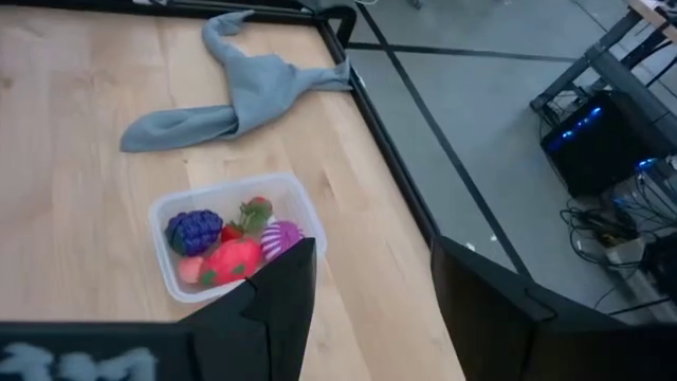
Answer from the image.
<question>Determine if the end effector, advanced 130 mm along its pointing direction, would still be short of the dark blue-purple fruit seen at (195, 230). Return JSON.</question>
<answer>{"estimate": true}</answer>
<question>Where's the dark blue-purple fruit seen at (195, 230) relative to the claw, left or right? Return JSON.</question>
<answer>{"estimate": "left"}</answer>
